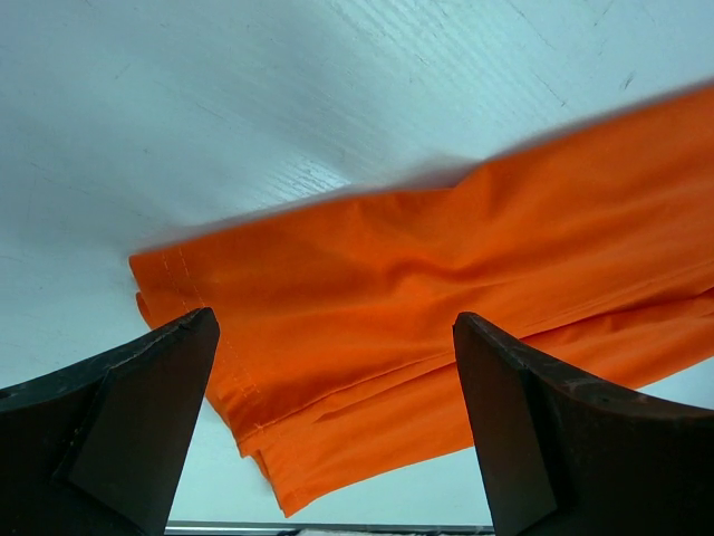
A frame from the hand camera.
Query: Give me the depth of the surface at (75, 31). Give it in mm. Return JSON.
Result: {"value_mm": 111}
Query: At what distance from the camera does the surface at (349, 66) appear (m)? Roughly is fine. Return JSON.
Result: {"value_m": 0.13}
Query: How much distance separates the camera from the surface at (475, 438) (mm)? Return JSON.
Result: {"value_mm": 127}
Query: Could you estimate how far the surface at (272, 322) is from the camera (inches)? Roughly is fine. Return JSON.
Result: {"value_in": 7}
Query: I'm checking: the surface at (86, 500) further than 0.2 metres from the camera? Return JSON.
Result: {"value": false}
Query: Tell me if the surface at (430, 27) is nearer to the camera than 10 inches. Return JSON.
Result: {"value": true}
